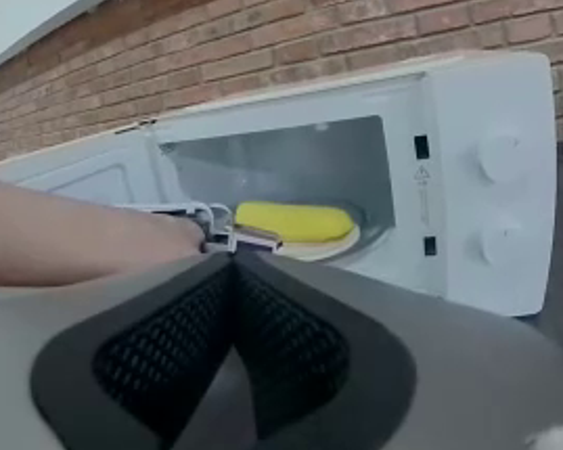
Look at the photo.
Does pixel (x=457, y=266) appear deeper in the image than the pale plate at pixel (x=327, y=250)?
No

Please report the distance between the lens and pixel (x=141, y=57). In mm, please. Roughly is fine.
~870 millimeters

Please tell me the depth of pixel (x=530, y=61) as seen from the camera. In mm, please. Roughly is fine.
~187 millimeters

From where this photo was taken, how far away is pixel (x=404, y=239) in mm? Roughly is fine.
~335 millimeters

